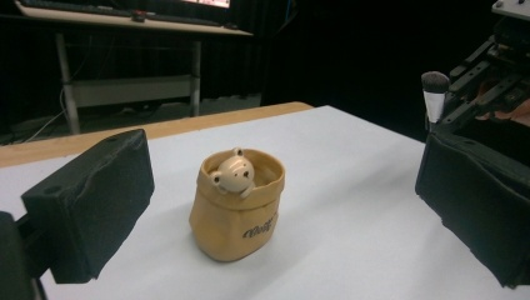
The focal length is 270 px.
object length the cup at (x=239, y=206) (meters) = 0.11
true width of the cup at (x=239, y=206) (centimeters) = 8
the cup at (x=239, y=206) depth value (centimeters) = 22
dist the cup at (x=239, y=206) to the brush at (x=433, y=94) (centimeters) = 20
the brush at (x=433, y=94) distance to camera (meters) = 0.24
